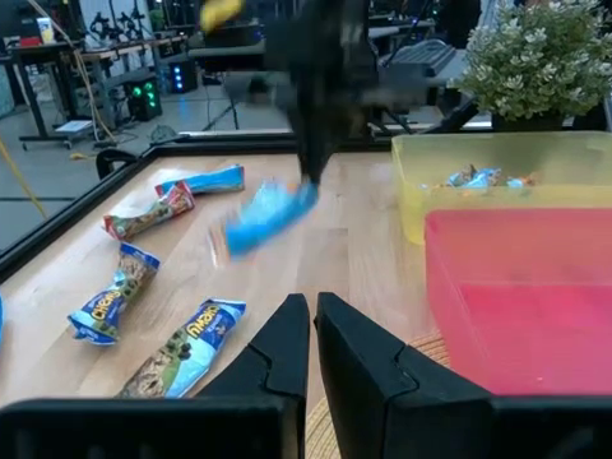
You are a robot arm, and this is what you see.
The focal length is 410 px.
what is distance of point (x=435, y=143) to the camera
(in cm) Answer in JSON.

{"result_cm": 56.1}

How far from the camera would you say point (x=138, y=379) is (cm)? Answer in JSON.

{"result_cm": 26.5}

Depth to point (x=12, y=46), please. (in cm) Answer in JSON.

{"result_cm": 321.0}

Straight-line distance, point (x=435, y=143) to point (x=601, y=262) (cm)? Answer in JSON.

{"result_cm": 25.4}

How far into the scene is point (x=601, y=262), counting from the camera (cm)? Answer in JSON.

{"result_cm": 36.5}

